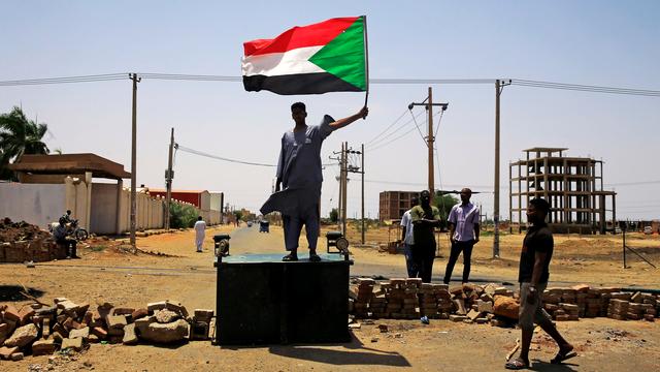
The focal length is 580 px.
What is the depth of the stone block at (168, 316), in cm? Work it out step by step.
Edge pixels: (152, 316), (180, 316)
True size ~ 32.5 cm
Apparent size = 180 - 152 = 28 px
Depth = focal length * true size / apparent size = 580 * 32.5 / 28 = 673.2 cm
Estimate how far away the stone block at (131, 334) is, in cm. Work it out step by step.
Edge pixels: (130, 323), (130, 344)
True size ~ 24.1 cm
Apparent size = 344 - 323 = 21 px
Depth = focal length * true size / apparent size = 580 * 24.1 / 21 = 665.6 cm
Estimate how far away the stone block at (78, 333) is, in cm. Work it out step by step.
Edge pixels: (69, 332), (89, 332)
True size ~ 23.2 cm
Apparent size = 89 - 69 = 20 px
Depth = focal length * true size / apparent size = 580 * 23.2 / 20 = 672.8 cm
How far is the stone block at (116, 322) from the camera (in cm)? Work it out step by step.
Edge pixels: (106, 321), (127, 321)
True size ~ 25.2 cm
Apparent size = 127 - 106 = 21 px
Depth = focal length * true size / apparent size = 580 * 25.2 / 21 = 696.0 cm
